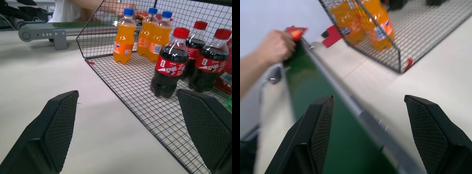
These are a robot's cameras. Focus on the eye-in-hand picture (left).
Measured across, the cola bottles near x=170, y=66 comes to 6.7 cm.
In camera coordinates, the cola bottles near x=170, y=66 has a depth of 32.4 cm.
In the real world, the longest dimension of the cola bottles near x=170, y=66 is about 15.8 cm.
